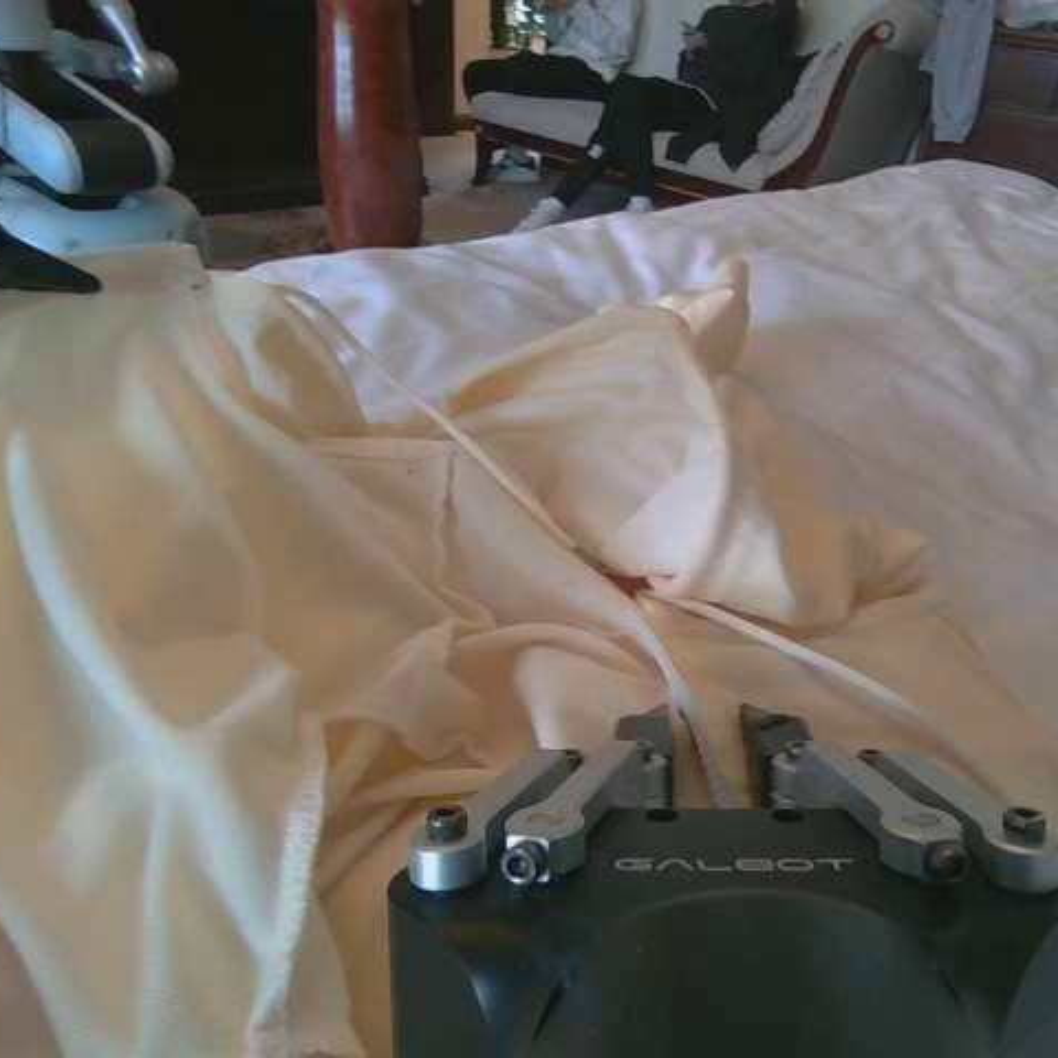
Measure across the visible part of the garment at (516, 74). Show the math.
Physical size ≈ 60.0 cm
Endpoints: (463, 74), (600, 76)
Apparent size = sqrt((600 - 463)^2 + (76 - 74)^2) = 137 px
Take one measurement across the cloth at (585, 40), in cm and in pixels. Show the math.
Physical size ≈ 38.9 cm
Endpoints: (552, 40), (635, 40)
Apparent size = 635 - 552 = 83 px
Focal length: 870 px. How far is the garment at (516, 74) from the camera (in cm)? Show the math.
Depth = focal length * physical size / apparent size = 870 * 60.0 / 137 = 381.0 cm
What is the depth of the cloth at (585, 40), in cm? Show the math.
Depth = focal length * physical size / apparent size = 870 * 38.9 / 83 = 407.7 cm
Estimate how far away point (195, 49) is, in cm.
274.6
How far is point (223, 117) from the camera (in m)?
2.904
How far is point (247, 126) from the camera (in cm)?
298.6
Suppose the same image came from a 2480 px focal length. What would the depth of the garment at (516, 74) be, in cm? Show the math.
Depth = focal length * physical size / apparent size = 2480 * 60.0 / 137 = 1086.1 cm
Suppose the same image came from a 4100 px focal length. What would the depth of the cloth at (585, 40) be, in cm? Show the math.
Depth = focal length * physical size / apparent size = 4100 * 38.9 / 83 = 1921.6 cm
